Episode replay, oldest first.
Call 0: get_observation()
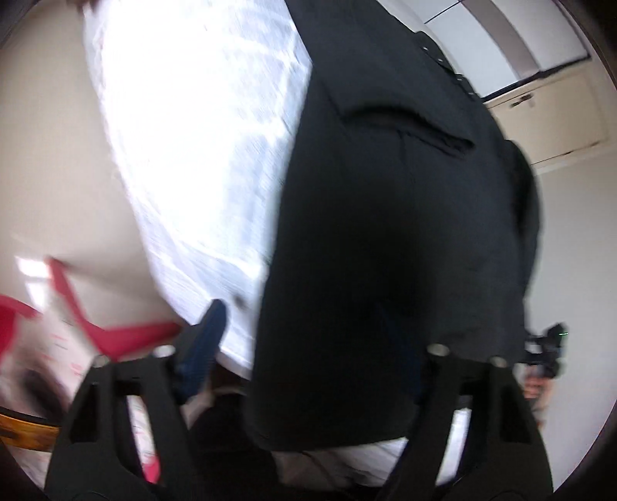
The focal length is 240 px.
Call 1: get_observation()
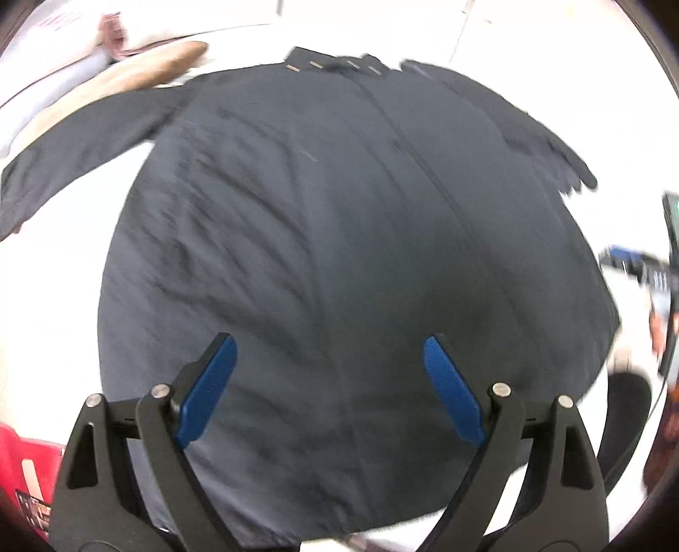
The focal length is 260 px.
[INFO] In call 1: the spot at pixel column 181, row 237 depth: 196 mm
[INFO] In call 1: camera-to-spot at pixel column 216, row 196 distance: 217 mm
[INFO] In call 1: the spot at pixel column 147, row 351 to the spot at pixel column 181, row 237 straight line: 99 mm
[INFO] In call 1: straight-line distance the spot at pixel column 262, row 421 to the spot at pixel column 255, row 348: 50 mm
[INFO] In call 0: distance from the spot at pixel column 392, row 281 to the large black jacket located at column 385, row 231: 25 mm
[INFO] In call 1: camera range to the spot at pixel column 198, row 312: 174 mm
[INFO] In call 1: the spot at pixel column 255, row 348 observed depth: 168 mm
